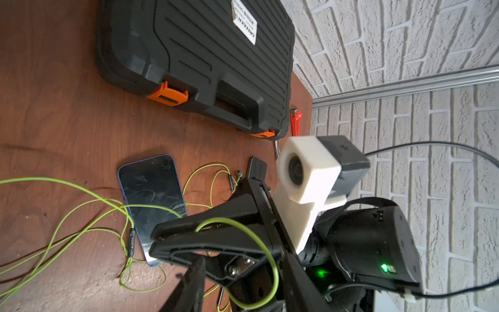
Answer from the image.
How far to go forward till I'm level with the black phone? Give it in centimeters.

14.5 cm forward.

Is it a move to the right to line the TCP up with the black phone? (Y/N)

N.

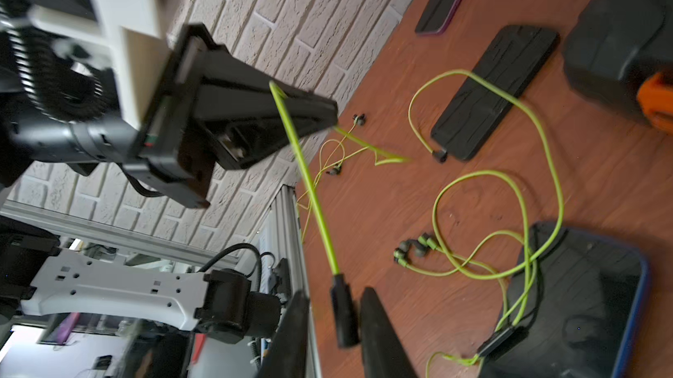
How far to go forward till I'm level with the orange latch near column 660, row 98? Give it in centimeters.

7.9 cm forward.

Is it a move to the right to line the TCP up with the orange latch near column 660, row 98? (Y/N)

Y.

